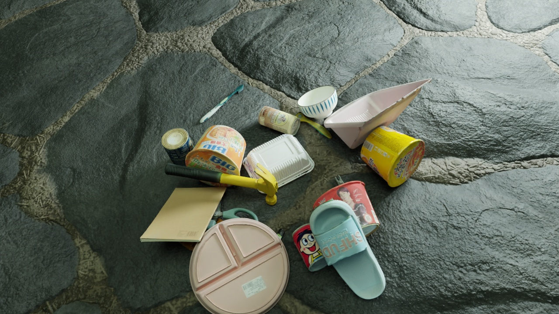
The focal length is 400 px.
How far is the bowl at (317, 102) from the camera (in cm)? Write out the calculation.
Edges: (297, 102), (337, 102)
Real size ≈ 11.7 cm
Size in pixels = 337 - 297 = 40 px
Depth = focal length * real size / size in pixels = 400 * 11.7 / 40 = 117.0 cm
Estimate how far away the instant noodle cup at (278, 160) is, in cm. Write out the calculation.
Edges: (249, 176), (304, 148)
Real size ≈ 16.8 cm
Size in pixels = sqrt((304 - 249)^2 + (176 - 148)^2) = 62 px
Depth = focal length * real size / size in pixels = 400 * 16.8 / 62 = 108.4 cm
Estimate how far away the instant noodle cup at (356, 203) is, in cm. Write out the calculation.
Edges: (320, 195), (379, 225)
Real size ≈ 15.5 cm
Size in pixels = sqrt((379 - 320)^2 + (225 - 195)^2) = 66 px
Depth = focal length * real size / size in pixels = 400 * 15.5 / 66 = 93.9 cm
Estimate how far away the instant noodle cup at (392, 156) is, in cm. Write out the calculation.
Edges: (371, 132), (414, 172)
Real size ≈ 15.2 cm
Size in pixels = sqrt((414 - 371)^2 + (172 - 132)^2) = 59 px
Depth = focal length * real size / size in pixels = 400 * 15.2 / 59 = 103.1 cm
